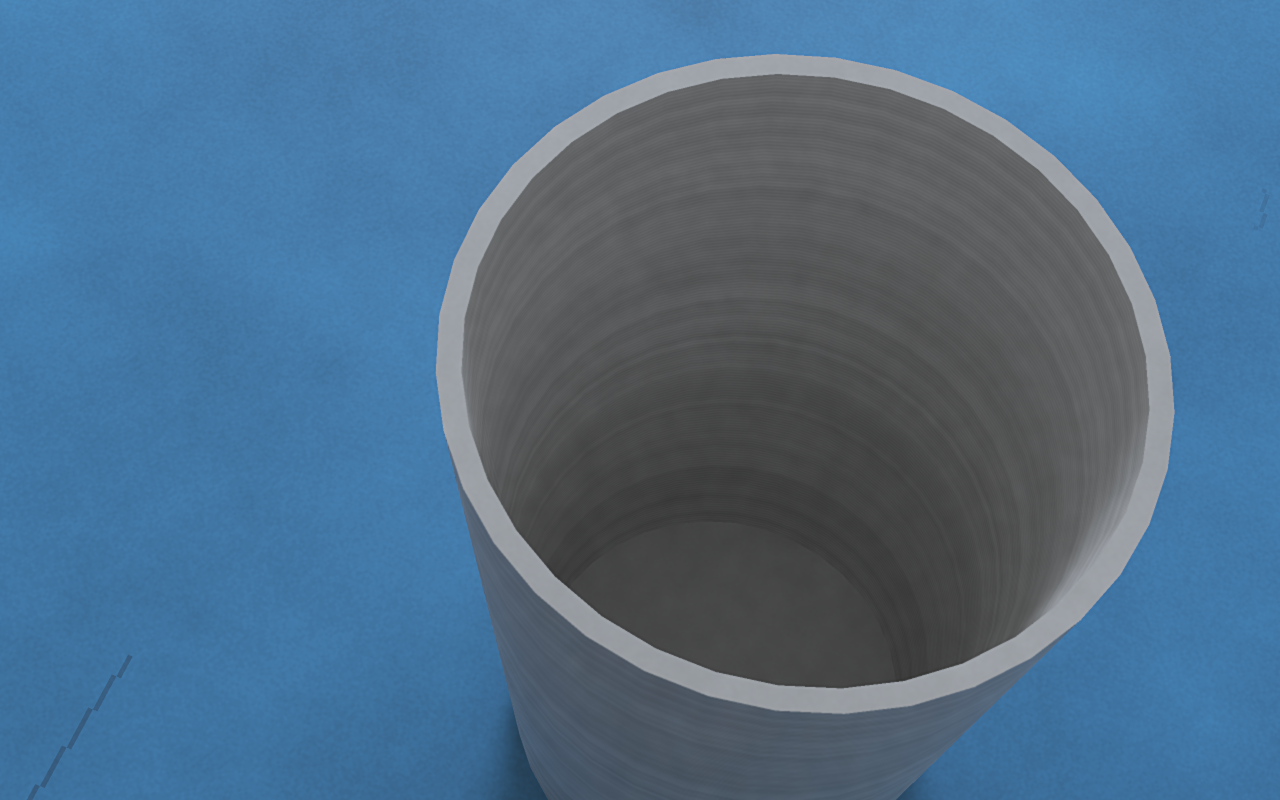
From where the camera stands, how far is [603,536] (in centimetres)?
42.2

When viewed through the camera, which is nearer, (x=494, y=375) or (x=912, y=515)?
(x=494, y=375)

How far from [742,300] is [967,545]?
4.8 centimetres

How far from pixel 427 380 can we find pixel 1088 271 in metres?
0.138

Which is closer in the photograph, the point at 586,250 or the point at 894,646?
the point at 586,250

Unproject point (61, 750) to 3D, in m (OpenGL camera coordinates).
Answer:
(-0.087, -0.053, -0.409)

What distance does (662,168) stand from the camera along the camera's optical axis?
35.2 cm

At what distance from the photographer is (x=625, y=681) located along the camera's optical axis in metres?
0.313

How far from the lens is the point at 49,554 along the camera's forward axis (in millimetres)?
424

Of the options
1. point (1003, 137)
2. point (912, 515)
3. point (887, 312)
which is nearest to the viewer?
point (1003, 137)

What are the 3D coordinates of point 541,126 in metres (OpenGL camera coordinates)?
(-0.017, 0.047, -0.466)

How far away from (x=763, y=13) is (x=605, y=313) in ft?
0.411

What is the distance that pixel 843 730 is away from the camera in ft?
1.023

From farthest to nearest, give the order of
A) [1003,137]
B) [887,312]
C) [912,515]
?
[912,515] > [887,312] > [1003,137]

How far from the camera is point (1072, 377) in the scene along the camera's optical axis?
348mm

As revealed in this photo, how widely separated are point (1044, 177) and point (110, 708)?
0.168 meters

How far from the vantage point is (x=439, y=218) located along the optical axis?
45.6 centimetres

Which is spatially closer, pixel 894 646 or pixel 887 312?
pixel 887 312

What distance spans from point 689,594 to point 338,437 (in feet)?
0.204

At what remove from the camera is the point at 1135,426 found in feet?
1.076

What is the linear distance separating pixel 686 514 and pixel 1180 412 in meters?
0.086

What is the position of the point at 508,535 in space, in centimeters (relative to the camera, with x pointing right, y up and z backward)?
(-1.5, -1.5, -31.0)

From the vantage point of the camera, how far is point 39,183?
45.3 cm
